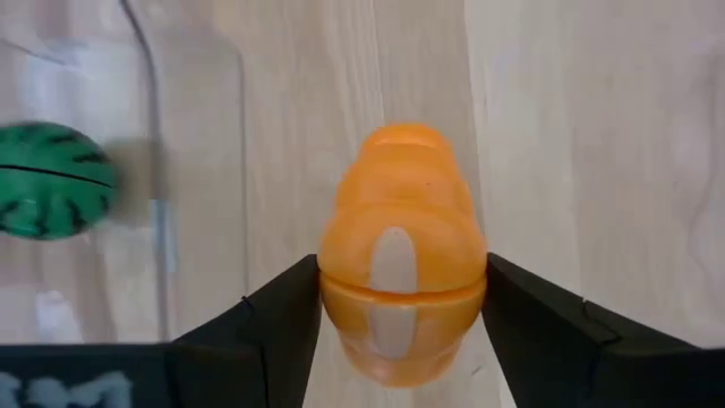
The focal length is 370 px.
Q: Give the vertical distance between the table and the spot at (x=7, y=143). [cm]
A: 5.9
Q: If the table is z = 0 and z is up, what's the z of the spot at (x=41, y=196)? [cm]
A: 5.5
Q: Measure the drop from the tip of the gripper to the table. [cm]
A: 9.5
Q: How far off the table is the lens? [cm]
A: 20.3
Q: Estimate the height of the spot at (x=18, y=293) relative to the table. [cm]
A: 0.0
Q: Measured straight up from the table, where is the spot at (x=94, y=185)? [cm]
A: 3.6
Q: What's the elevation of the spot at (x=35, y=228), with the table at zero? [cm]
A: 5.2
